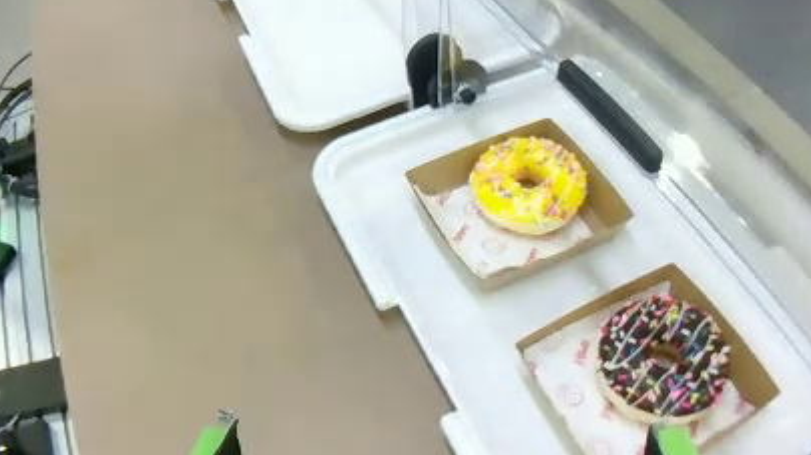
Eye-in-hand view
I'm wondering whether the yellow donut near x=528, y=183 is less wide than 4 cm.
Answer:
no
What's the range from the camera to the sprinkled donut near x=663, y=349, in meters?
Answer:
0.466 m
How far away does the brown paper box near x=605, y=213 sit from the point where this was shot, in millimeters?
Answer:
572 mm
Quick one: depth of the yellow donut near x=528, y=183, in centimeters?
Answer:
59.3 cm
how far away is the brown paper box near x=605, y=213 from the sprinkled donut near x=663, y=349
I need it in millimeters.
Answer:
142 mm
